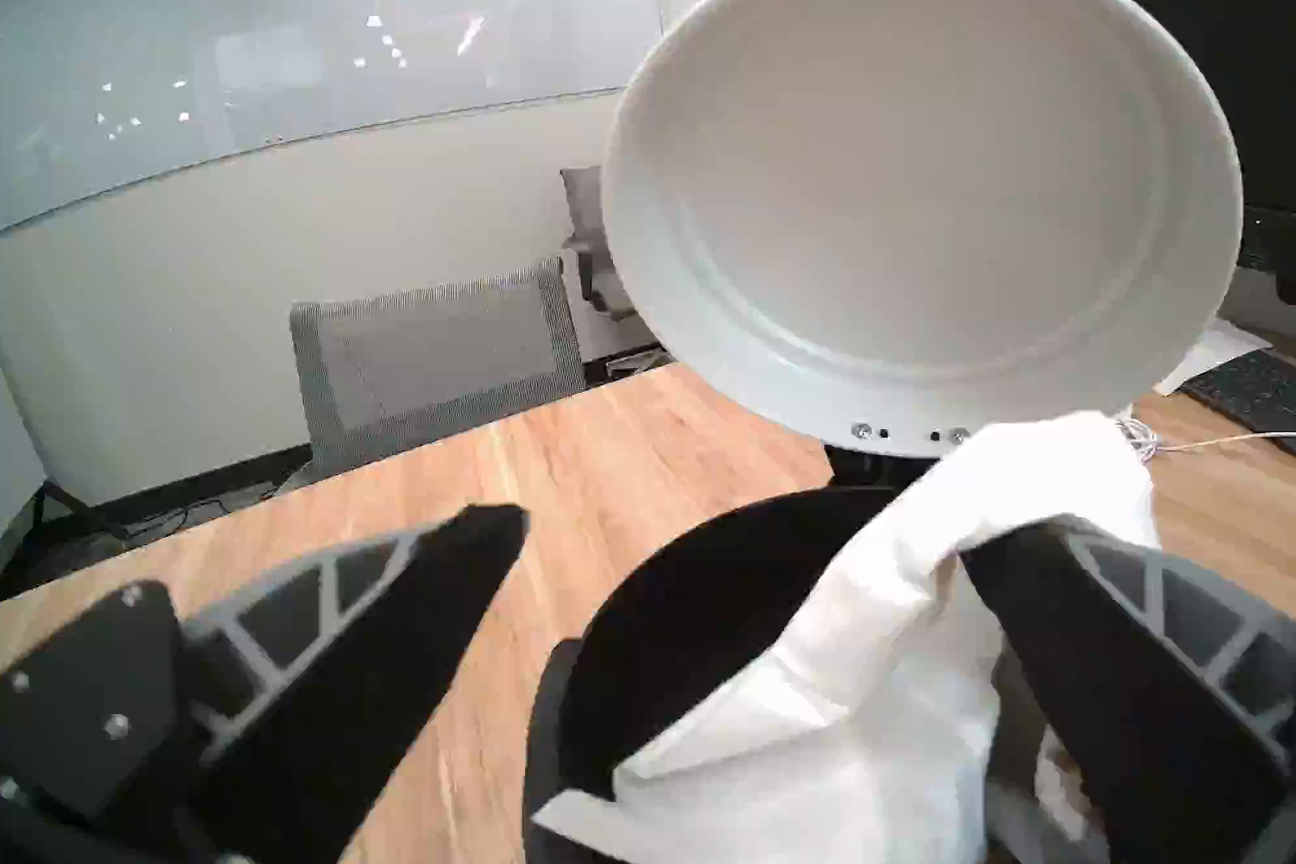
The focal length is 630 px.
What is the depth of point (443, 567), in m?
0.09
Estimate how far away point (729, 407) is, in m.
0.82
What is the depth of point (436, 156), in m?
2.24
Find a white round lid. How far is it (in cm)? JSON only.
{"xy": [923, 188], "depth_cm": 18.6}
